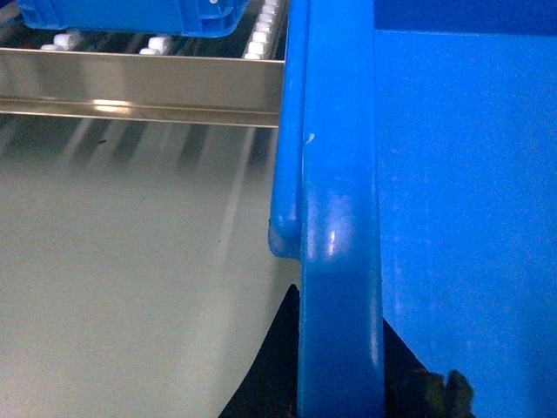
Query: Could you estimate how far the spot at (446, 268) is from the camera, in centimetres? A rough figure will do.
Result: Measured from the camera, the spot at (446, 268) is 22 centimetres away.
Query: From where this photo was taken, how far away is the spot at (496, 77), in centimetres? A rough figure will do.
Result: The distance between the lens and the spot at (496, 77) is 26 centimetres.
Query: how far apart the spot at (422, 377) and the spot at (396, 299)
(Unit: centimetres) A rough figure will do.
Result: Going straight from the spot at (422, 377) to the spot at (396, 299) covers 16 centimetres.
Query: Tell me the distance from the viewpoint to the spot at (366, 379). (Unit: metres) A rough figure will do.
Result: The camera is separated from the spot at (366, 379) by 0.06 metres.
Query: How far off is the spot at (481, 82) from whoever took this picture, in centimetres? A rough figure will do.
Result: Measured from the camera, the spot at (481, 82) is 26 centimetres away.
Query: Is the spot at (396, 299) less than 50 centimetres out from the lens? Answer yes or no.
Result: yes
